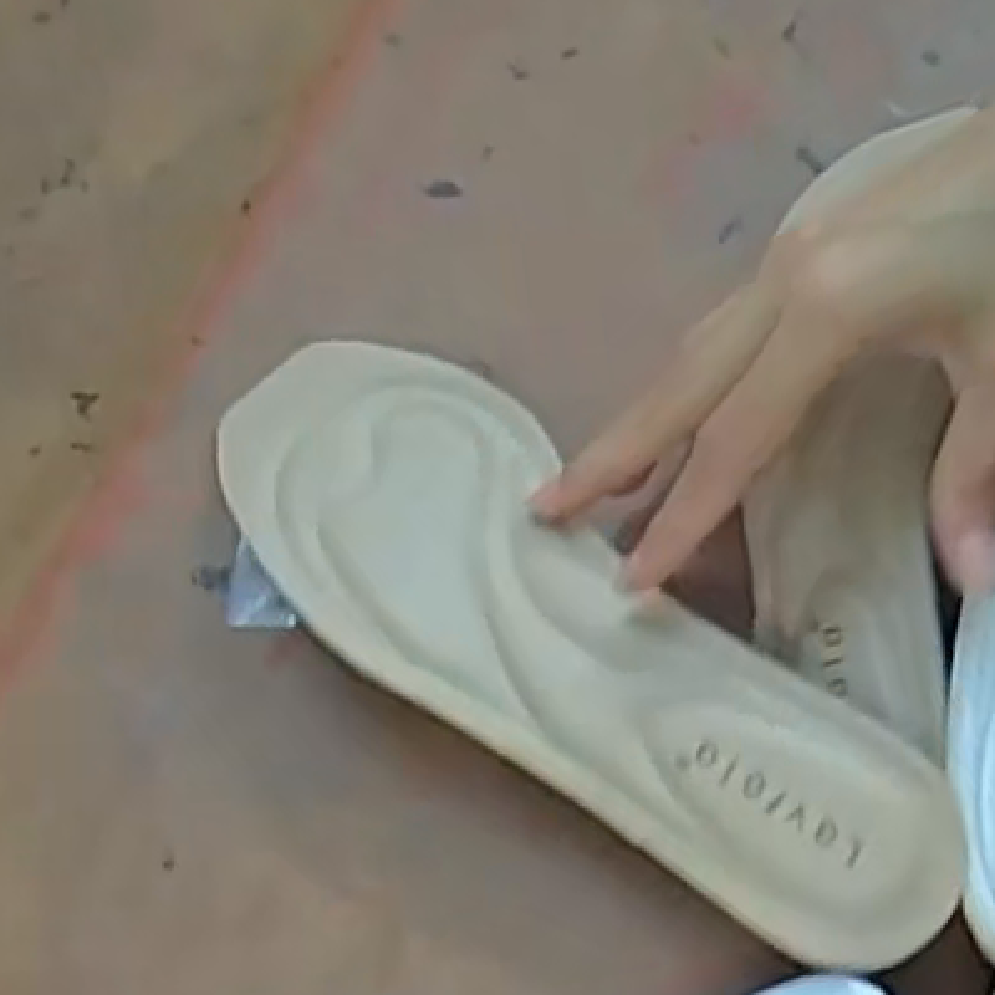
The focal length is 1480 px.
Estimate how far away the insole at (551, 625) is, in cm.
38.0
